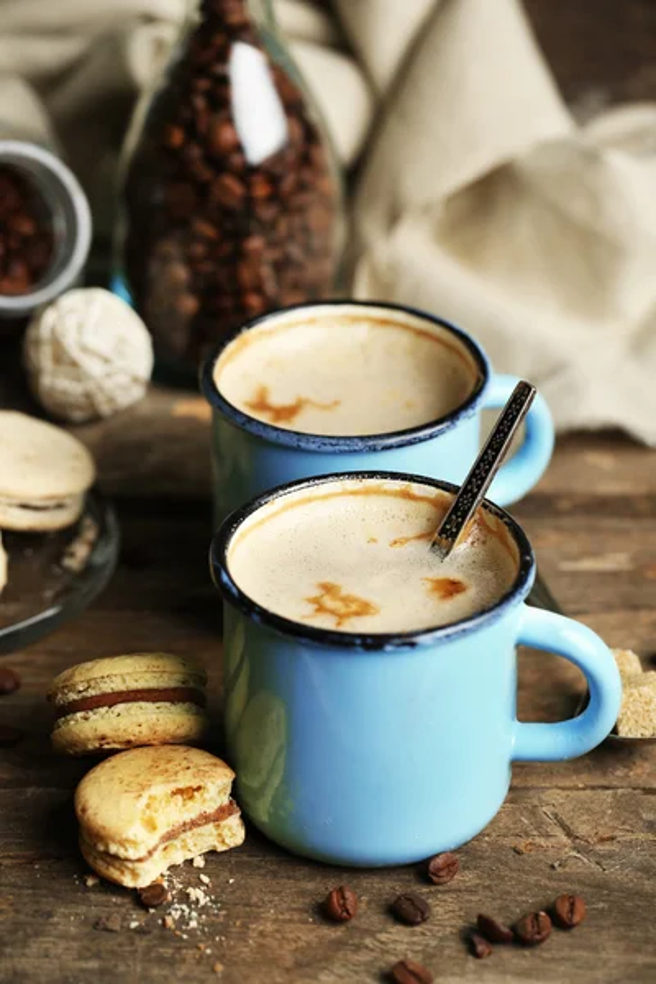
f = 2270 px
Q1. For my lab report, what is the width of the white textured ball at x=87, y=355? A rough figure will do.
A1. 0.05 m

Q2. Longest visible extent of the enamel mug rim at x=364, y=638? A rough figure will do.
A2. 0.08 m

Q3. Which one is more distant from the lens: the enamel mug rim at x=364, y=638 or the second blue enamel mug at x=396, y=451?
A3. The second blue enamel mug

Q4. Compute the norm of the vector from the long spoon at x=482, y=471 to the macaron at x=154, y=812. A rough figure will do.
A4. 0.13 m

